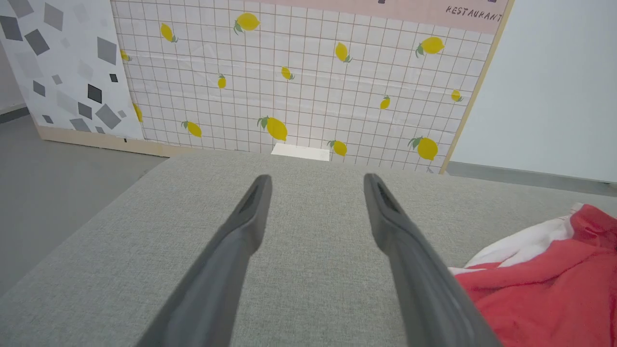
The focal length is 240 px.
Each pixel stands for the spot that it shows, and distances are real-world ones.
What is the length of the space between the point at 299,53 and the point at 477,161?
0.959 meters

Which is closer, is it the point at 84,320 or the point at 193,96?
the point at 84,320

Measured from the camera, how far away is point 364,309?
0.654ft

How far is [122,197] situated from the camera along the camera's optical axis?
0.320 m

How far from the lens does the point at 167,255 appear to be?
23.7cm

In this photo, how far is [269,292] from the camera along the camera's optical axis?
8.18 inches

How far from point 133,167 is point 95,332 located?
1.002 m

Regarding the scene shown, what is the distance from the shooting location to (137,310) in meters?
0.189

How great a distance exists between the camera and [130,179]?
92.3 cm

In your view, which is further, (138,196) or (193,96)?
(193,96)

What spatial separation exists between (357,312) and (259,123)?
2.680ft

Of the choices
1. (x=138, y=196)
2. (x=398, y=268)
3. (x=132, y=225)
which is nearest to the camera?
(x=398, y=268)

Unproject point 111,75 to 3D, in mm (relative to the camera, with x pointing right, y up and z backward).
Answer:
(-747, 340, -877)

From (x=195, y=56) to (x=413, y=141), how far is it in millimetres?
855

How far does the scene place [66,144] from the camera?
109.2 cm

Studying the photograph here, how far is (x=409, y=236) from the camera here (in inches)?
3.28

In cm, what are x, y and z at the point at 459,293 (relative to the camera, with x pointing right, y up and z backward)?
(4.2, -3.6, -6.3)

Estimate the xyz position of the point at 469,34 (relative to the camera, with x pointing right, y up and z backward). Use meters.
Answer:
(0.506, 0.404, -0.713)

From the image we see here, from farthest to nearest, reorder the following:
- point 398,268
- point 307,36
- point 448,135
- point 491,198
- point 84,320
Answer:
1. point 448,135
2. point 307,36
3. point 491,198
4. point 84,320
5. point 398,268

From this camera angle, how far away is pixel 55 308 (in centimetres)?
18.5

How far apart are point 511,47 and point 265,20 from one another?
904mm

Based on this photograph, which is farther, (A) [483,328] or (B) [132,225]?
(B) [132,225]

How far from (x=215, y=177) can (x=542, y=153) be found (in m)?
1.406
